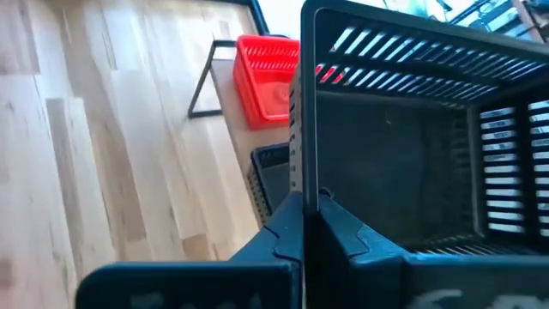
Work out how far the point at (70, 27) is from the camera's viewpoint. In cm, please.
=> approximately 44.7 centimeters
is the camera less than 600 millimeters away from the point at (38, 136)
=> yes
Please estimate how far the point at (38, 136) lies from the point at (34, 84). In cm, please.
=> approximately 8.1 centimeters
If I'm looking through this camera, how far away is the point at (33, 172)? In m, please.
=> approximately 0.362 meters
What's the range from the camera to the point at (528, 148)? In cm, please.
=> approximately 19.1 centimeters
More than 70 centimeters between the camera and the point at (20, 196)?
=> no
